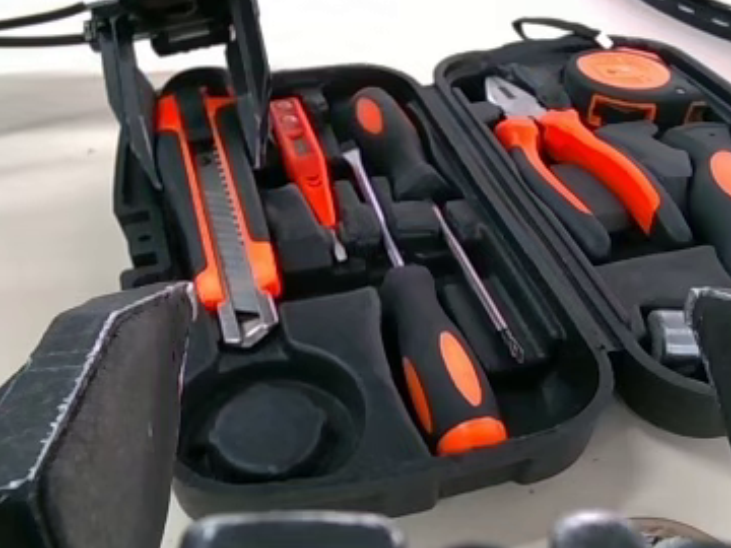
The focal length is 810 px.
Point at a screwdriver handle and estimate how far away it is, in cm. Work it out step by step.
Location: (455, 411)
Opposite edges: (403, 372), (467, 348)
Apparent size = √((467 - 403)² + (372 - 348)²) = 68 px
Actual size ≈ 2.2 cm
Depth = focal length · actual size / apparent size = 810 · 2.2 / 68 = 26.2 cm
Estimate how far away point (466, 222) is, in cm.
31.6
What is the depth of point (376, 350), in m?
0.258
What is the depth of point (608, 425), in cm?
26.6
